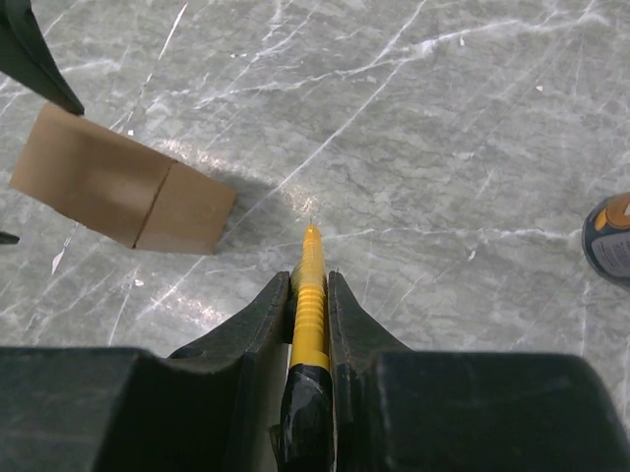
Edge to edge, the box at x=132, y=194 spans 6.0 centimetres.
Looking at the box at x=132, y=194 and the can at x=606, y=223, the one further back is the can.
